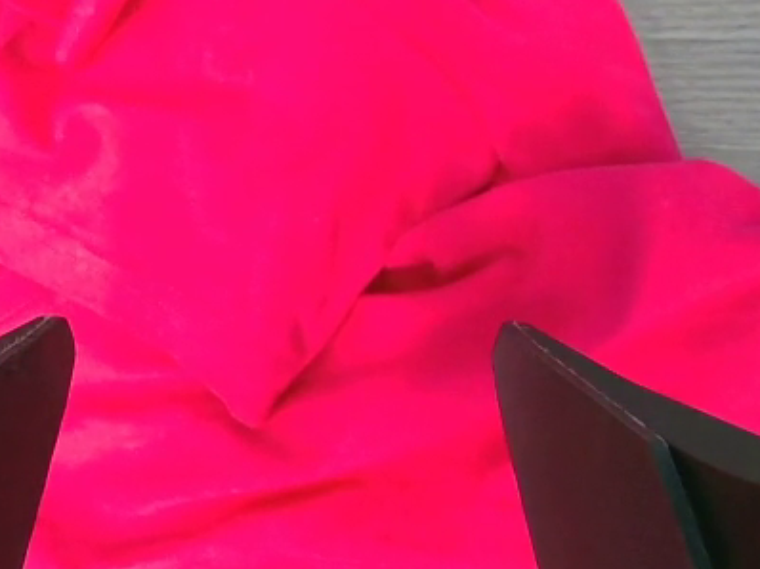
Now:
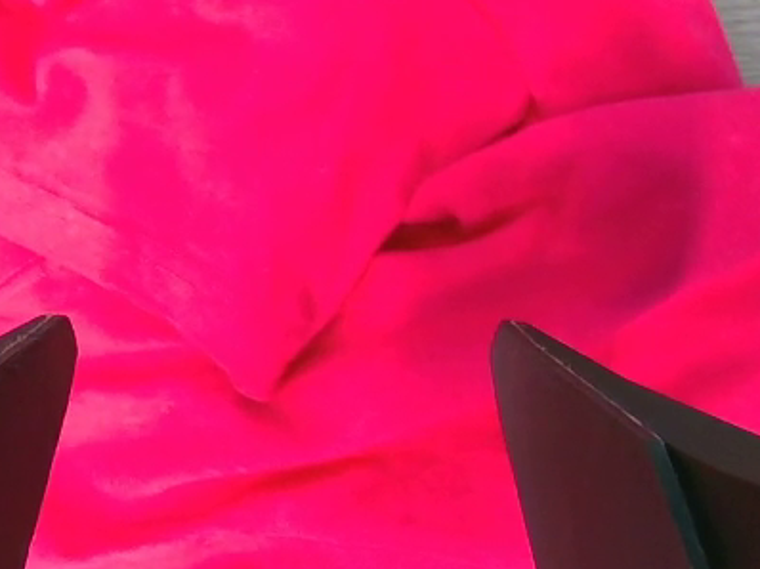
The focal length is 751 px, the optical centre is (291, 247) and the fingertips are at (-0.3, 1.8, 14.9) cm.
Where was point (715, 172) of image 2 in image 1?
[654, 230]
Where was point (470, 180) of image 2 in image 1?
[445, 232]
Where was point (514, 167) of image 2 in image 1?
[483, 221]
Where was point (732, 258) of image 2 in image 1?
[667, 304]
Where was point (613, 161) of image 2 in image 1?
[570, 218]
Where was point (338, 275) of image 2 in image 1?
[327, 313]
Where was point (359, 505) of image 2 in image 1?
[344, 524]
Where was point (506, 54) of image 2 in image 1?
[477, 122]
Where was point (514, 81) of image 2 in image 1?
[482, 144]
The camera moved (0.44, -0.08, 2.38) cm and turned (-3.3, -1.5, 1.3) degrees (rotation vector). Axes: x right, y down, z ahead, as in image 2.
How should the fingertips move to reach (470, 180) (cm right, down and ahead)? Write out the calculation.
In image 1: (445, 232)
Lens distortion: small
Corrected for the turn = (445, 232) rotated by (3.3, 1.5, -1.3) degrees = (465, 185)
Parallax in x = 465 - 470 = -5 px, too small to triangulate
Depth ≈ 18.1 cm
Right of the camera = (x - centre x) * depth / focal length = (470 - 291) * 18.1 / 751 = 4.3 cm
Down from the camera = (y - centre y) * depth / focal length = (180 - 247) * 18.1 / 751 = -1.6 cm
Offset = (right, down, depth) - fingertips = (4.3, -1.6, 18.1) - (-0.3, 1.8, 14.9) = (4.6, -3.4, 3.2) cm
Between the fingers? no
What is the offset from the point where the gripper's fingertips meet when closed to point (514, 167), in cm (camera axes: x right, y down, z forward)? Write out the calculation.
In image 1: (483, 221)
Lens distortion: small
Corrected for the turn = (483, 221) rotated by (3.3, 1.5, -1.3) degrees = (504, 173)
Parallax in x = 504 - 514 = -10 px
Pixels from centre = 504 - 291 = 213 px
Depth = (focal length * move right - pixels from centre * move ahead) / parallax = (751 * 0.44 - 213 * 2.38) / (-10) = (330.44 - 506.94) / (-10) = -176.5 / (-10) = 17.6 cm
Right of the camera = (x - centre x) * depth / focal length = (514 - 291) * 17.6 / 751 = 5.2 cm
Down from the camera = (y - centre y) * depth / focal length = (167 - 247) * 17.6 / 751 = -1.9 cm
Offset = (right, down, depth) - fingertips = (5.2, -1.9, 17.6) - (-0.3, 1.8, 14.9) = (5.5, -3.7, 2.7) cm
Between the fingers? no
